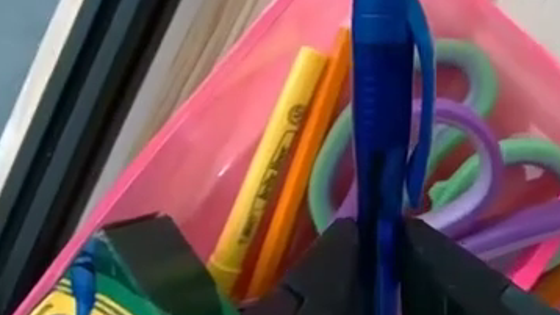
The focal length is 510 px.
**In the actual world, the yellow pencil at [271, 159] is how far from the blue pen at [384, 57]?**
6.7 cm.

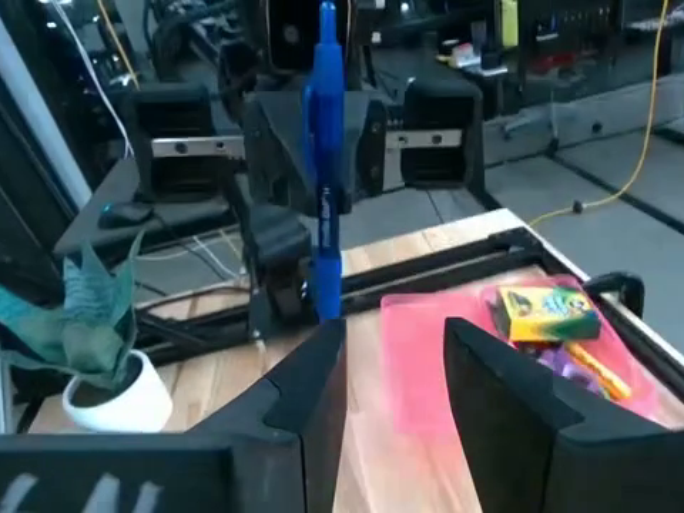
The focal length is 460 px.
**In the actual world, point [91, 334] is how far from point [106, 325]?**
1.8 cm.

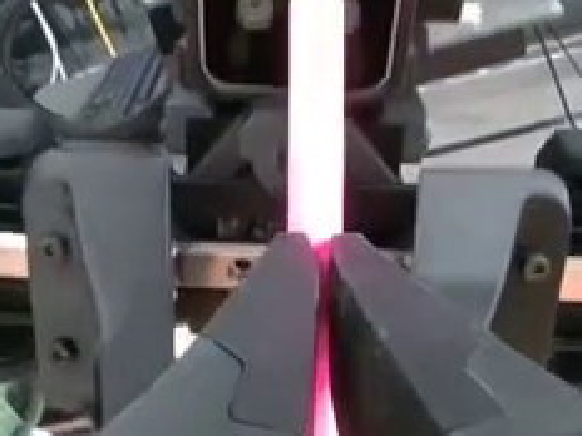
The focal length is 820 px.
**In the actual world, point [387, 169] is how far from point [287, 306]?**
8.1 cm.

